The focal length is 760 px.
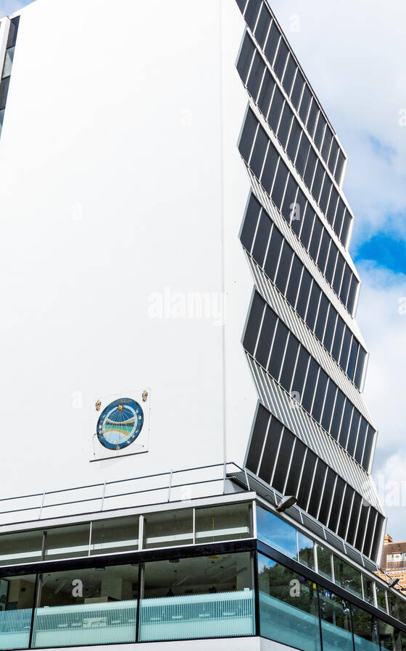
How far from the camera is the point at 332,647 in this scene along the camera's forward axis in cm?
2164

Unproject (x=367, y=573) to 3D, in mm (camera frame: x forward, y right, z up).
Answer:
(26742, 5843, -8788)

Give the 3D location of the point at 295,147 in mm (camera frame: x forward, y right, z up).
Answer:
(37599, 4559, 8793)

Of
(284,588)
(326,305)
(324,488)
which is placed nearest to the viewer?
(284,588)

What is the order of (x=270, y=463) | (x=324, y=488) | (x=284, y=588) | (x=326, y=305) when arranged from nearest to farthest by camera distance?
(x=284, y=588) → (x=270, y=463) → (x=324, y=488) → (x=326, y=305)

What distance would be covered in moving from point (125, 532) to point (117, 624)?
2784mm

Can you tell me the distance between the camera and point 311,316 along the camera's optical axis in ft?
113

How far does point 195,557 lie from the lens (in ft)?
63.7

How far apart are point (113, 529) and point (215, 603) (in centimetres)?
432

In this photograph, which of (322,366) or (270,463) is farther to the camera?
(322,366)

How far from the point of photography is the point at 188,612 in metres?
18.6

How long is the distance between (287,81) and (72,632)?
93.4 ft

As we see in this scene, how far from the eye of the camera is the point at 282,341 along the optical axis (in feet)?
94.7

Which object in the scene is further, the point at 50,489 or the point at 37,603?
the point at 50,489

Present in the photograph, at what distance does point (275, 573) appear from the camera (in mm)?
19451

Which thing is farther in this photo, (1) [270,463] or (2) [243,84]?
(2) [243,84]

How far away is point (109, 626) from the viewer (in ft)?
63.4

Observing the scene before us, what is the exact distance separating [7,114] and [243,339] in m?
20.1

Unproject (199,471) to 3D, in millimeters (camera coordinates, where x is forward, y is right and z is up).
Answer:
(23464, -101, -4565)

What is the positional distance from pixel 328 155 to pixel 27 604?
31084mm

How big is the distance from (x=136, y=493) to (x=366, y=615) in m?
8.95

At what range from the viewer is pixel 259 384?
2586 centimetres

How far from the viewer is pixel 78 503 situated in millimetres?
25055
